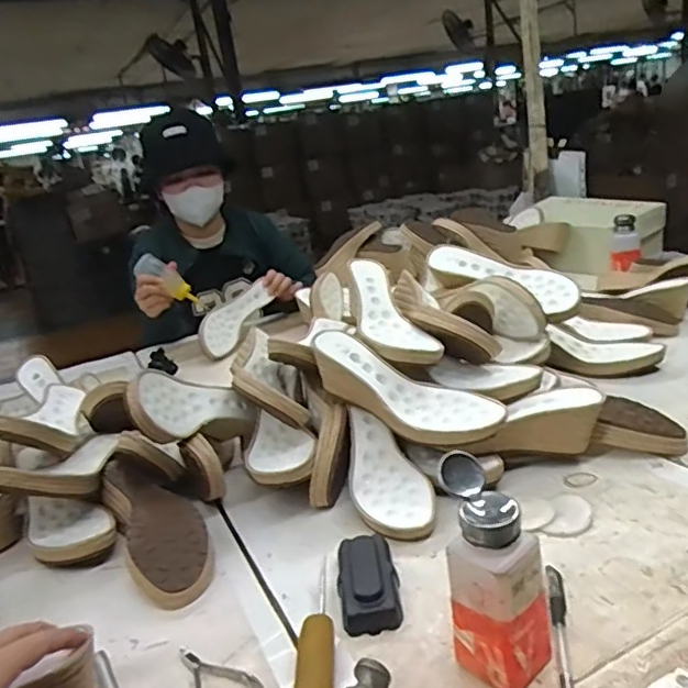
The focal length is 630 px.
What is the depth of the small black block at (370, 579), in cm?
56.0
